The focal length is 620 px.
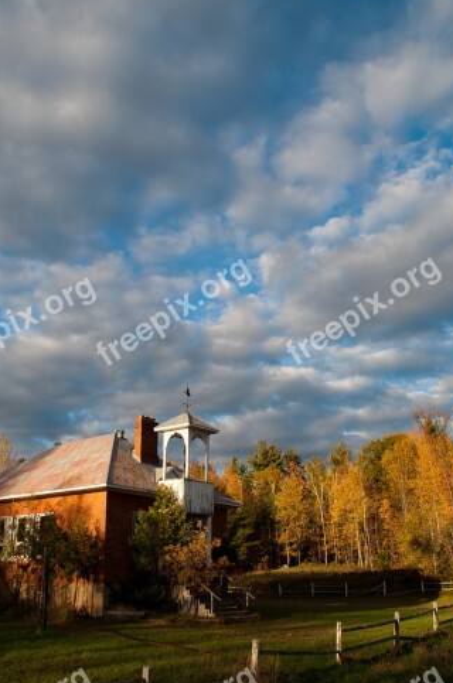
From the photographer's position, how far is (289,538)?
61.7 m

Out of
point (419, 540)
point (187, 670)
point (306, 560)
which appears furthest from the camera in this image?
point (306, 560)

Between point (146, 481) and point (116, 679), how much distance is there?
14.7 meters

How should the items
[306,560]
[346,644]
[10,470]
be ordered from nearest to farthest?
[346,644]
[10,470]
[306,560]

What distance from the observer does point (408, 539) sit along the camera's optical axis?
42417mm

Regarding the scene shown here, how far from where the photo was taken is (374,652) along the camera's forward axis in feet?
50.0

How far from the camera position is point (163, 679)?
11519 millimetres

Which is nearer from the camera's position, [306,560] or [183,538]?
[183,538]

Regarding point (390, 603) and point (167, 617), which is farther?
point (390, 603)

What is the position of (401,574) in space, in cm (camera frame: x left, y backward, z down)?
(-1146, -4060, 1539)

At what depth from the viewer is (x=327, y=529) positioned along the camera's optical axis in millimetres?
65056

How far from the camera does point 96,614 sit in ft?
72.9

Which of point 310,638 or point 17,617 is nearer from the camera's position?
point 310,638

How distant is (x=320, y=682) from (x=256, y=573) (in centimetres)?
4047

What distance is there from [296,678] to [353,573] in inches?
1238

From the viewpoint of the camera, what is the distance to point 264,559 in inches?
2429

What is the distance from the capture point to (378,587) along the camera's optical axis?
39.9m

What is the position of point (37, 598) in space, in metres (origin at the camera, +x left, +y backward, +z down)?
(7.42, -23.92, 10.16)

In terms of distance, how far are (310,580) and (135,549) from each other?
21.4 meters

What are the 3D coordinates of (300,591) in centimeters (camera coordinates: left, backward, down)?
(-484, -4015, 1640)

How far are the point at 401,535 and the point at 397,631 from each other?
105 ft

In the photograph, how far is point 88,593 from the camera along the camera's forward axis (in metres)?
22.8

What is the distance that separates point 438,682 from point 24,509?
19577mm
